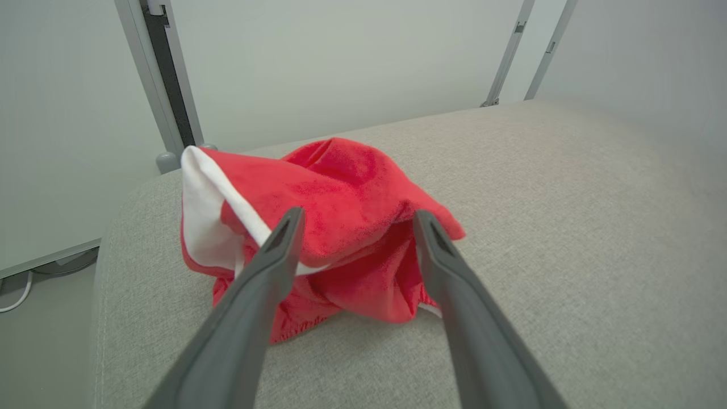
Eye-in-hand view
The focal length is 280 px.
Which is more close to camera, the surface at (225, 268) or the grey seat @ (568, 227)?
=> The surface at (225, 268)
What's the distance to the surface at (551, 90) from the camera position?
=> About 36.1 inches
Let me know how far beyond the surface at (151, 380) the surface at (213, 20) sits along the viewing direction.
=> About 11.9 inches
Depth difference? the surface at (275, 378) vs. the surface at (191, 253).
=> About 0.9 inches
